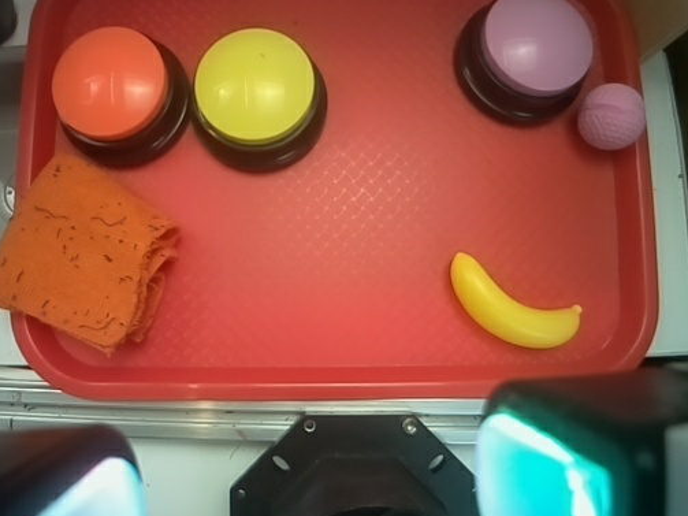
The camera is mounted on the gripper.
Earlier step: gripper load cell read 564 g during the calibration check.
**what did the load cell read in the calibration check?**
The load cell read 564 g.

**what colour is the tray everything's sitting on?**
The tray is red.

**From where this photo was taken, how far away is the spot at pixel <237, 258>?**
About 308mm.

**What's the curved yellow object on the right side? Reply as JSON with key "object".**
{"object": "toy banana"}

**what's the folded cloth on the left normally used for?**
It's normally used for wiping and cleaning surfaces.

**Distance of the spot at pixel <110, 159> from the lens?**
About 301mm.

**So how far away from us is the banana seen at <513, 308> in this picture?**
About 304mm.

